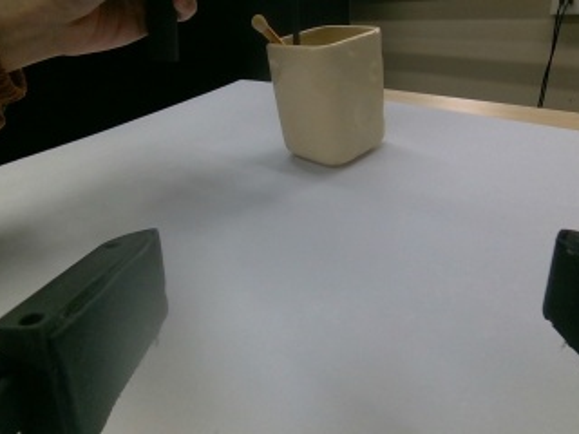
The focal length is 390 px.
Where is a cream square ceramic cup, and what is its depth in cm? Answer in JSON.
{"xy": [324, 69], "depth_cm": 31.4}
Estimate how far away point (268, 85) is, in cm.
65.0
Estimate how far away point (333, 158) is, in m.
0.360
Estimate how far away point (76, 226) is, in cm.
34.2
